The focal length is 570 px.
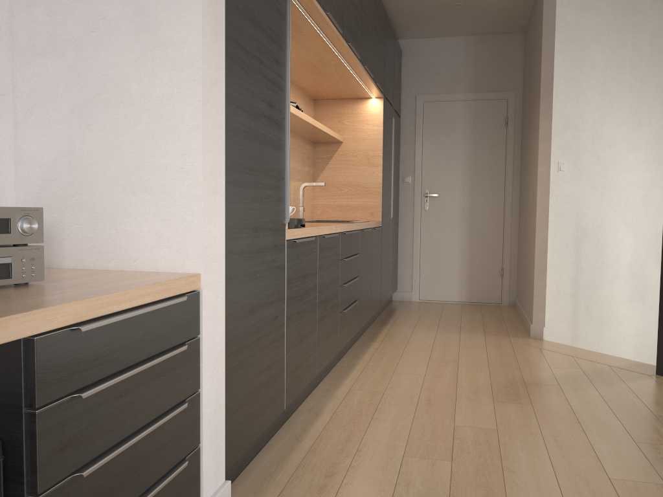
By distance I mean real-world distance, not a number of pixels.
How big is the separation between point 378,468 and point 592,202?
3.21 meters

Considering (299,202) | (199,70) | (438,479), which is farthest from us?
(299,202)

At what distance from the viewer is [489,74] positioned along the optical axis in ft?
18.8

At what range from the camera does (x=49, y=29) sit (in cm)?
164

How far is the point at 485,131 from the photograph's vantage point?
5.76 m

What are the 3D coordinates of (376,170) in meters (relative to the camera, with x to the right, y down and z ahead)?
(0.38, -0.65, 4.80)

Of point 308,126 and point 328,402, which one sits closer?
point 328,402

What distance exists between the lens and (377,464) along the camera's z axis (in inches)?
82.8

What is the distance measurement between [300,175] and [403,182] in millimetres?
1742

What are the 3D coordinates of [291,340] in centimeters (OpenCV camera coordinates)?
(-17, 39, 240)

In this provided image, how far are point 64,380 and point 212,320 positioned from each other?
61cm

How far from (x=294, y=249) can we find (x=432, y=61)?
410 centimetres

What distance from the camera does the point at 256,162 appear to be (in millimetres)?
1951

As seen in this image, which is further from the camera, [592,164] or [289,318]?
[592,164]

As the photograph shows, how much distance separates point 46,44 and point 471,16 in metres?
4.38

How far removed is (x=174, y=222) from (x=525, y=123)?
14.7ft

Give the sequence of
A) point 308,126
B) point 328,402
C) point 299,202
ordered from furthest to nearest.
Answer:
point 299,202
point 308,126
point 328,402

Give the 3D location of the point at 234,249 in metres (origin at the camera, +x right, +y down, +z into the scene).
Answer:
(-0.30, 0.00, 1.79)

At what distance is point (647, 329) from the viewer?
194 inches

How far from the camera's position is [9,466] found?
0.99 meters

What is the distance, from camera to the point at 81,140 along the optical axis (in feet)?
5.36

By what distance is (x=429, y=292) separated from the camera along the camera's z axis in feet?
19.6

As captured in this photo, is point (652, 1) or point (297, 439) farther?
point (652, 1)
